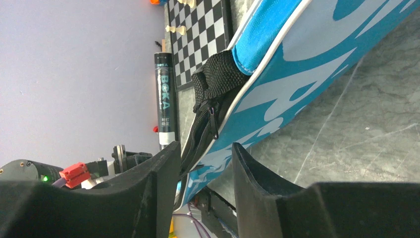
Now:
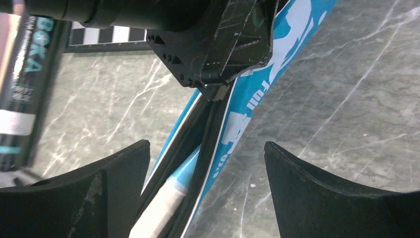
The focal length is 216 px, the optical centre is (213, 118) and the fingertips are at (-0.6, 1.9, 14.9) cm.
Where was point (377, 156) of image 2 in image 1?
[383, 152]
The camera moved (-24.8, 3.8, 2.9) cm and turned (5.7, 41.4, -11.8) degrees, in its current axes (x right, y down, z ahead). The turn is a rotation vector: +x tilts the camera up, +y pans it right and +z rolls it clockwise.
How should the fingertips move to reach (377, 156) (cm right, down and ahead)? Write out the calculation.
In image 1: (383, 152)
Lens distortion: small
Corrected for the turn = (383, 152) rotated by (-5.7, -41.4, 11.8) degrees = (193, 179)
Parallax in x = 193 − 377 = -184 px
Pixels from centre = 193 − 213 = -20 px
Depth = (focal length × move right − pixels from centre × move ahead) / parallax = (216 × (-24.8) − (-20) × 2.9) / (-184) = (-5356.8 − (-58)) / (-184) = -5298.8 / (-184) = 28.8 cm
Right of the camera ≈ 22.1 cm
Down from the camera ≈ 5.3 cm
Offset = (right, down, depth) − fingertips = (22.1, 5.3, 28.8) − (-0.6, 1.9, 14.9) = (22.7, 3.4, 13.9) cm
Between the fingers? no
